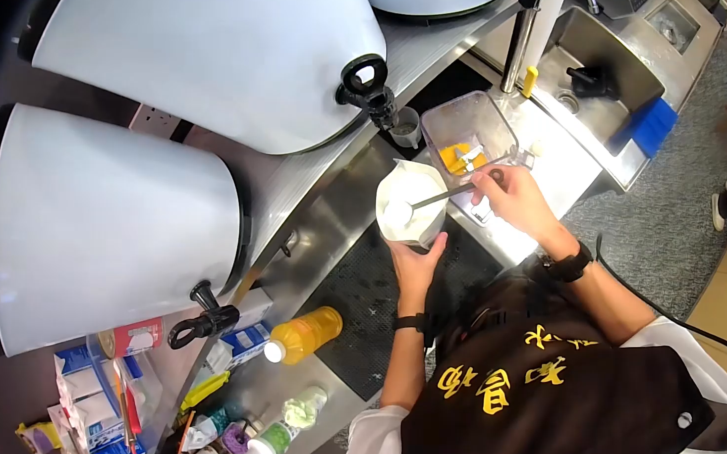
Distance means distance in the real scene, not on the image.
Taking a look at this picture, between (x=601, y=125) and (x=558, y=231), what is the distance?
33.37 inches

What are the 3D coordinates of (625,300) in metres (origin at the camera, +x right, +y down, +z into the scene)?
(0.335, 0.088, 0.277)

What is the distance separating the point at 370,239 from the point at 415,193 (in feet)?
0.78

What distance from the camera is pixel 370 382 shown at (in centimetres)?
69.7

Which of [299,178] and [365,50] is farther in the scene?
[299,178]

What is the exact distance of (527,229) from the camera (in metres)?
0.35

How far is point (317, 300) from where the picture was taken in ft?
2.50

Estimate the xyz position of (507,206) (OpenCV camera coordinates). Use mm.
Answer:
(185, -30, 363)

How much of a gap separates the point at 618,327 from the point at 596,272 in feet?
0.29

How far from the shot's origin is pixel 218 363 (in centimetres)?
63.1

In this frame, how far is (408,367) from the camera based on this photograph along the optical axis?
0.46 meters

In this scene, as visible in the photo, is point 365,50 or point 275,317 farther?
point 275,317

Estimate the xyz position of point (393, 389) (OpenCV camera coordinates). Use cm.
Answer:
(4.0, 25.8, 43.5)

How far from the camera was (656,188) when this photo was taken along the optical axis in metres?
1.06

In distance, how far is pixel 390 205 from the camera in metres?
0.52

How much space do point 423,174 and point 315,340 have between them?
0.39 m

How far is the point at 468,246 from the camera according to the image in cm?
64.8

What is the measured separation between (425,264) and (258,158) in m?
0.34

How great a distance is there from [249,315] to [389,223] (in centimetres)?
44.6

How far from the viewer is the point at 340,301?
0.74 metres

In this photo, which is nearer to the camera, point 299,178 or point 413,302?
point 299,178
